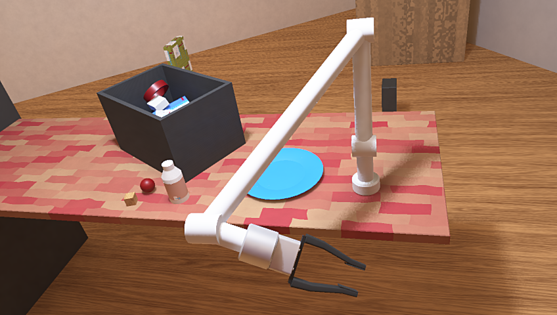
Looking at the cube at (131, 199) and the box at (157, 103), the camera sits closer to the cube.
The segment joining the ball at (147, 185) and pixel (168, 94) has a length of 0.46 meters.
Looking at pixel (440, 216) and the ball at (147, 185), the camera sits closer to pixel (440, 216).
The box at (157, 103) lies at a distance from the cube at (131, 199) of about 0.35 meters.
